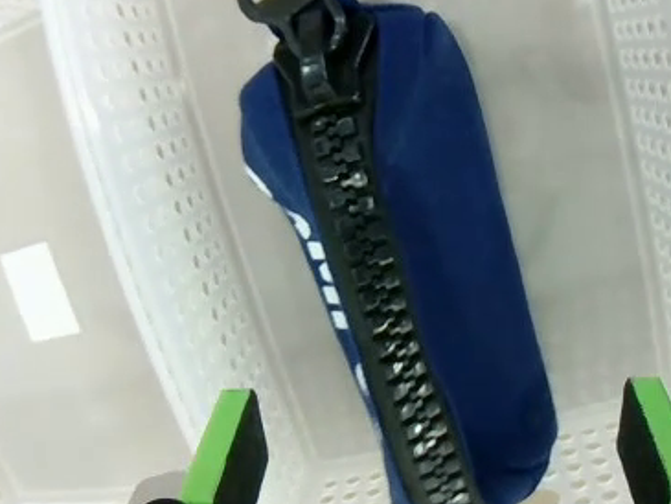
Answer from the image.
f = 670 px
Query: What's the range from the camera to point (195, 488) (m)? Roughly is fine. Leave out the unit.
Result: 0.11
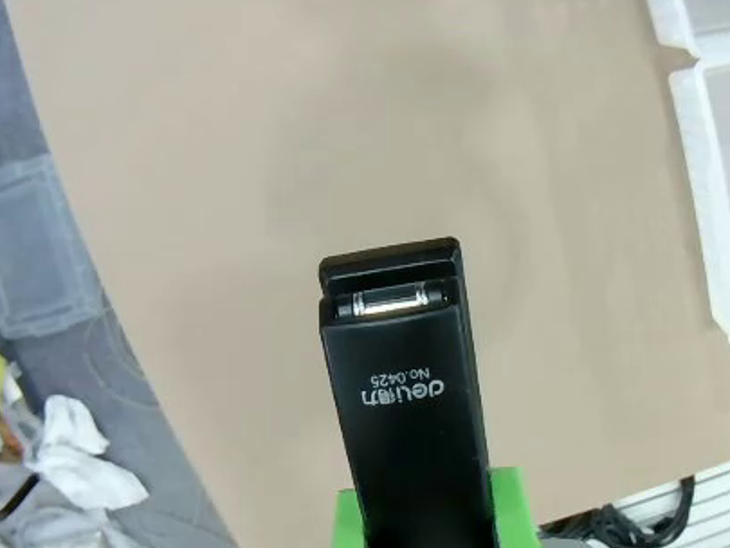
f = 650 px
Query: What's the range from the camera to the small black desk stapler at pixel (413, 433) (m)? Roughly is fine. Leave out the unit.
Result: 0.12
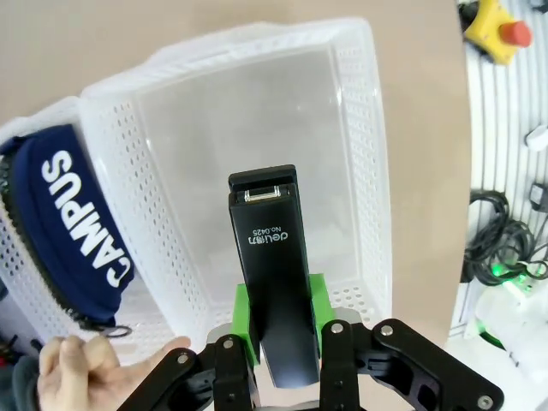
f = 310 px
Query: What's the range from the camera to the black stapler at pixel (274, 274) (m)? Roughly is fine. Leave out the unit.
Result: 0.13
